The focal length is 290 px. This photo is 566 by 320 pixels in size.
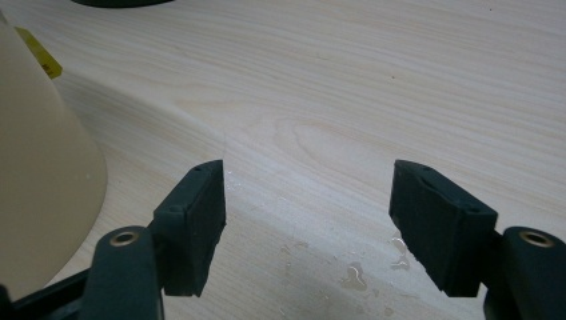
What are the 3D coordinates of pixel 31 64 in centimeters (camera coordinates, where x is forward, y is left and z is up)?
(10.5, 9.1, 3.5)

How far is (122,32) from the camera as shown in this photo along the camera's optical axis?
27.0 centimetres

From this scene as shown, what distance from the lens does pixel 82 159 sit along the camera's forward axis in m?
0.151

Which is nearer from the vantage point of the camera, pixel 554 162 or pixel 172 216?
pixel 172 216

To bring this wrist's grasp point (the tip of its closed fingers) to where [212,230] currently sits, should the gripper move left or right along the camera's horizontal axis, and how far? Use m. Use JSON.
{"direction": "left", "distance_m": 0.030}

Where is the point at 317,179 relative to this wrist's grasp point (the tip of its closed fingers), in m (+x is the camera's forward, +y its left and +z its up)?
(0.056, -0.011, -0.005)

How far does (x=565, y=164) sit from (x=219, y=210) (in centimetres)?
20.9

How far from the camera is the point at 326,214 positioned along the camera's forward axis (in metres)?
0.155

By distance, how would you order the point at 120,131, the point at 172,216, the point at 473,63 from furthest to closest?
the point at 473,63, the point at 120,131, the point at 172,216

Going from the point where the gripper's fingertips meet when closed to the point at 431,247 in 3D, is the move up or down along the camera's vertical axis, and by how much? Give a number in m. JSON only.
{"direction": "down", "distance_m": 0.017}

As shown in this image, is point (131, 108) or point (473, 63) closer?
point (131, 108)

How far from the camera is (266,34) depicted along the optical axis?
0.267 m

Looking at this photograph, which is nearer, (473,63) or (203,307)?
(203,307)

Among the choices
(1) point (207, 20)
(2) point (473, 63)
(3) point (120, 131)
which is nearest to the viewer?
(3) point (120, 131)

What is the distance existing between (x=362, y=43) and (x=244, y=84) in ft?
0.381

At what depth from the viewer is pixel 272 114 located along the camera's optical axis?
20.2cm

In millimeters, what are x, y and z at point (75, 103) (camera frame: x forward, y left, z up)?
(209, 150, 41)

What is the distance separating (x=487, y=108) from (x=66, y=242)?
0.889ft

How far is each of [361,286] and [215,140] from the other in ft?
0.390

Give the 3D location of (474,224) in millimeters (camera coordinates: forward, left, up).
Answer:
(67, -45, -15)

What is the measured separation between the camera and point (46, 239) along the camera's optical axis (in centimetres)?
13.1

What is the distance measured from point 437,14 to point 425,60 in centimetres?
8.9

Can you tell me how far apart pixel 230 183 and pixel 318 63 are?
13.2cm

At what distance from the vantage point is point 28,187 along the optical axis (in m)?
0.121

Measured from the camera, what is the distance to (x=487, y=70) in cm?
23.4

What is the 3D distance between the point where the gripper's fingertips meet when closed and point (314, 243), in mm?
49

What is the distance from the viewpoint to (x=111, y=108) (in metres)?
0.206
